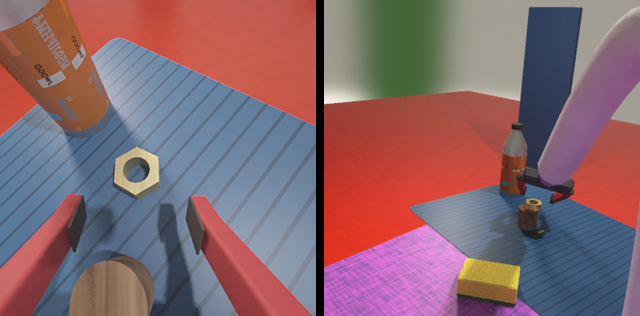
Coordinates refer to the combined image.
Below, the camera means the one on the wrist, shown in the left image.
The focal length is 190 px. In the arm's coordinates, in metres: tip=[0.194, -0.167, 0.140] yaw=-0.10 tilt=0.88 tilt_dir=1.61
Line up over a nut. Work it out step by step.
Nut: pixel (134, 161)
Where the gripper would land, going straight down: (146, 217)
Error right in the picture ~ -0.010 m
Error up in the picture ~ 0.050 m
Picture right, in the arm's axes = (cos(yaw), sin(yaw)) = (cos(-0.10), sin(-0.10)) = (0.995, -0.100)
Picture up, in the arm's axes = (-sin(yaw), cos(yaw)) = (0.100, 0.995)
Move = error right * picture right + error up * picture up = -0.010 * (0.995, -0.100) + 0.050 * (0.100, 0.995) = (-0.005, 0.051) m
Target = tip + move = (0.194, -0.167) + (-0.005, 0.051) = (0.189, -0.116) m
Distance to move = sqrt((-0.005)**2 + 0.051**2) = 0.051 m
Lined up before moving (within 0.02 m)? 0.051 >= 0.02, so no
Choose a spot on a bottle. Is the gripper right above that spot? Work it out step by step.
Bottle: pixel (41, 57)
Where the gripper would land, going straight down: (146, 217)
Error right in the picture ~ -0.056 m
Error up in the picture ~ 0.091 m
Picture right, in the arm's axes = (cos(yaw), sin(yaw)) = (cos(-0.10), sin(-0.10)) = (0.995, -0.100)
Picture up, in the arm's axes = (-sin(yaw), cos(yaw)) = (0.100, 0.995)
Move = error right * picture right + error up * picture up = -0.056 * (0.995, -0.100) + 0.091 * (0.100, 0.995) = (-0.047, 0.096) m
Target = tip + move = (0.194, -0.167) + (-0.047, 0.096) = (0.147, -0.071) m
Distance to move = sqrt((-0.047)**2 + 0.096**2) = 0.107 m
Lined up (within 0.02 m)? 0.107 >= 0.02, so no
